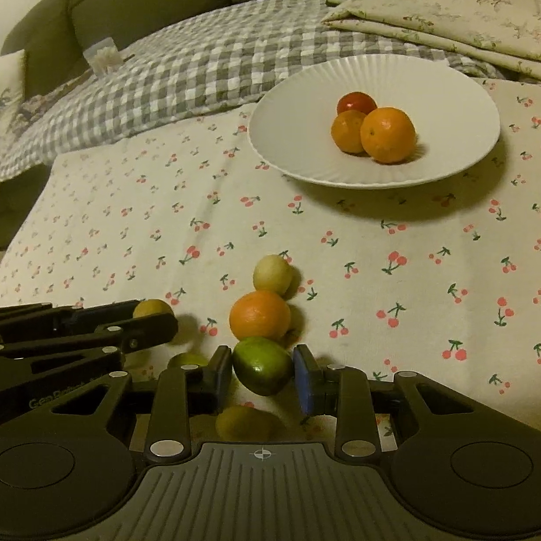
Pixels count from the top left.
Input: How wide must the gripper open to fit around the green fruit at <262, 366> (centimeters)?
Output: 2.8 centimeters
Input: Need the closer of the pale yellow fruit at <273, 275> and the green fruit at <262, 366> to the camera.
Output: the green fruit
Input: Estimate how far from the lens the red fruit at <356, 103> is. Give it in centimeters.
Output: 24.5 centimeters
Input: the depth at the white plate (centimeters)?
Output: 21.5 centimeters
